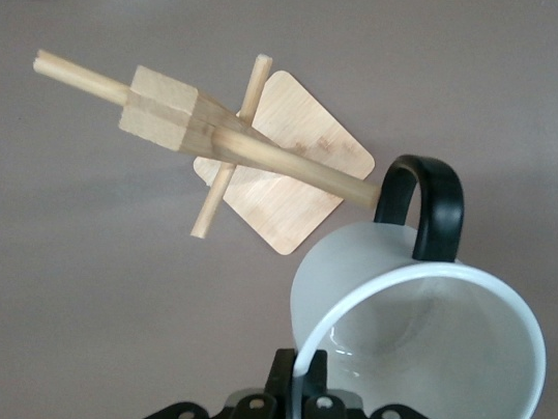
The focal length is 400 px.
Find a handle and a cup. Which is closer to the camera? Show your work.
Handle: pixel (442, 204), depth ≈ 13.0 cm
Cup: pixel (421, 331), depth ≈ 21.3 cm
Compare the depths: 13.0 < 21.3
Closer to the camera: handle
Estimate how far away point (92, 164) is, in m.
0.498
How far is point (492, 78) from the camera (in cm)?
46.7
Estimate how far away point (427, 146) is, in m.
0.479
